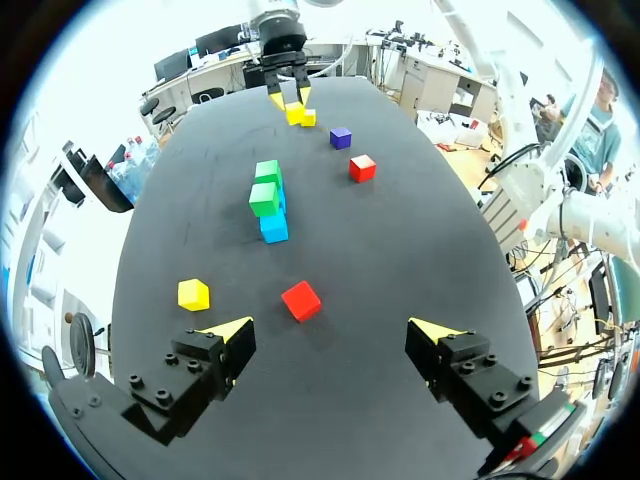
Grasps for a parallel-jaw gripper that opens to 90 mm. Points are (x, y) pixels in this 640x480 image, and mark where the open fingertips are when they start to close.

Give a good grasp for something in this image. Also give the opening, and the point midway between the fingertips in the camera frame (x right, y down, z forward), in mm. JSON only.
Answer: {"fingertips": [[283, 317], [322, 291]], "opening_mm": 52, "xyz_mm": [-29, 66, 224]}

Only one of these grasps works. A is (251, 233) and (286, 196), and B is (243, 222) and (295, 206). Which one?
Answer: B

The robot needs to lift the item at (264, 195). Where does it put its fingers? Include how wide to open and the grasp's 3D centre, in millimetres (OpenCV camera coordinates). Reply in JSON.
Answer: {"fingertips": [[248, 218], [291, 209]], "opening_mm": 58, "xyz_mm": [-76, -39, 256]}

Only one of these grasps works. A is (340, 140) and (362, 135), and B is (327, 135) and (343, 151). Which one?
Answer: B

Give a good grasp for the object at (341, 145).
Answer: [[325, 134], [356, 150]]

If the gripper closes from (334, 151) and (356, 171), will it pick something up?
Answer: No

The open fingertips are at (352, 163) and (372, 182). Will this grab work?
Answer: Yes

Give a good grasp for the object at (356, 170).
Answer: [[349, 187], [382, 167]]

